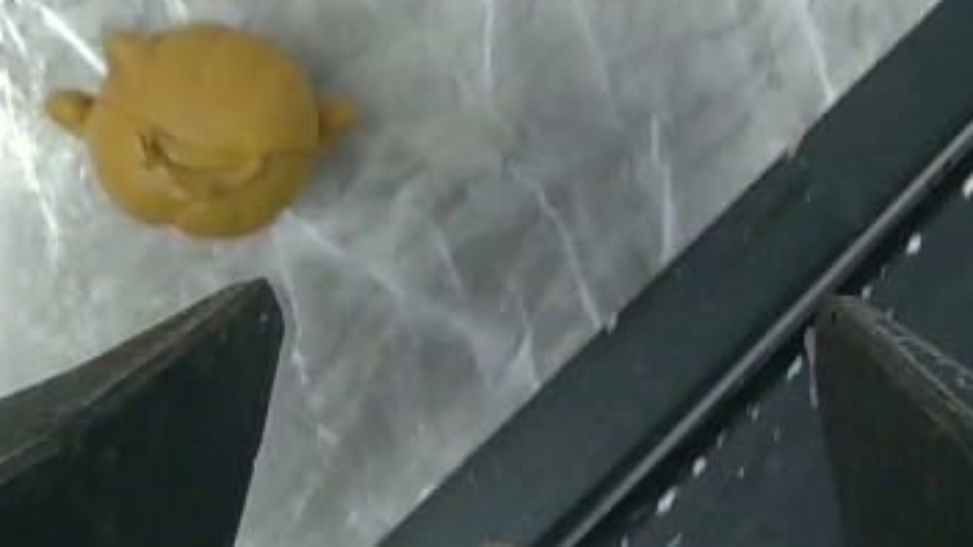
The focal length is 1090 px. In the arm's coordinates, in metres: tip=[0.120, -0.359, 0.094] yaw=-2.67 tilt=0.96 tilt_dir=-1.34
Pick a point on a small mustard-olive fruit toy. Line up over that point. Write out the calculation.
Small mustard-olive fruit toy: at (205, 125)
Spot straight below the gripper: (436, 285)
Offset right in the image ≈ -0.045 m
Offset up in the image ≈ 0.027 m
Image right, in the arm's axes = (cos(yaw), sin(yaw)) = (cos(-2.67), sin(-2.67)) = (-0.891, -0.454)
Image up, in the arm's axes = (-sin(yaw), cos(yaw)) = (0.454, -0.891)
Move = offset right * image right + offset up * image up = -0.045 * (-0.891, -0.454) + 0.027 * (0.454, -0.891) = (0.052, -0.004) m
Target = tip + move = (0.120, -0.359) + (0.052, -0.004) = (0.172, -0.363) m
Distance to move = sqrt(0.052^2 + (-0.004)^2) = 0.052 m
Lined up before the move (within 0.02 m)? 0.052 >= 0.02, so no
